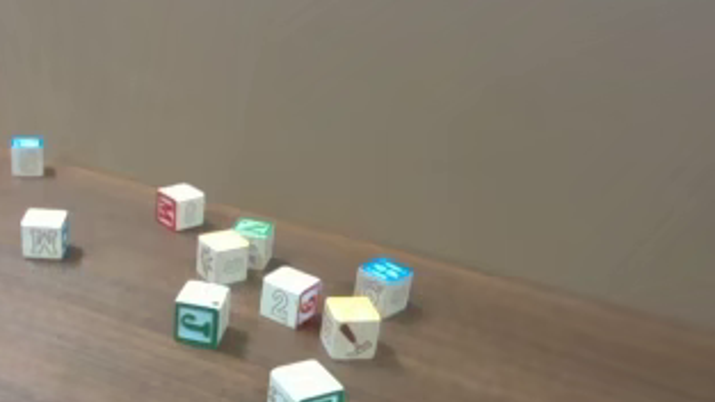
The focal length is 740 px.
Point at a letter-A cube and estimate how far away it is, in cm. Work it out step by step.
Position in the image: (202, 302)
Edge pixels: (196, 345), (206, 282)
Size in pixels = sqrt((206 - 196)^2 + (345 - 282)^2) = 64 px
Physical size ≈ 4.1 cm
Distance = focal length * physical size / size in pixels = 740 * 4.1 / 64 = 47.4 cm
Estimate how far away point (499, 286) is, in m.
0.599
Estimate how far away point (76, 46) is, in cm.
72.6
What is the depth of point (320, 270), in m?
0.600
